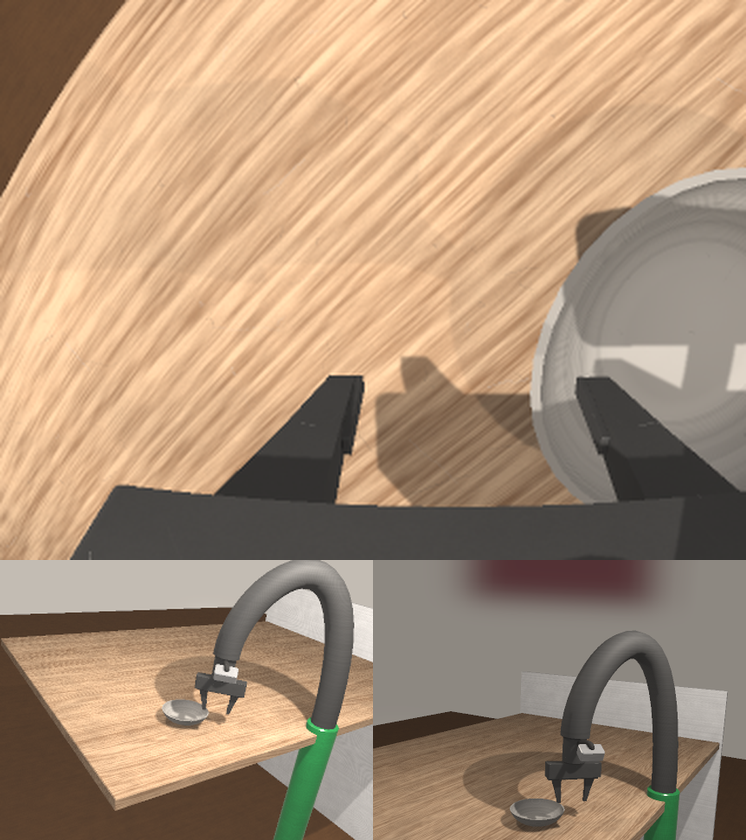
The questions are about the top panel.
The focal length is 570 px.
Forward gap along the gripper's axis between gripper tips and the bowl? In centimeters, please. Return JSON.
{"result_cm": 4.2}
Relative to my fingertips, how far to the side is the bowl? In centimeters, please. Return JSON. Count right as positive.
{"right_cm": 9.1}
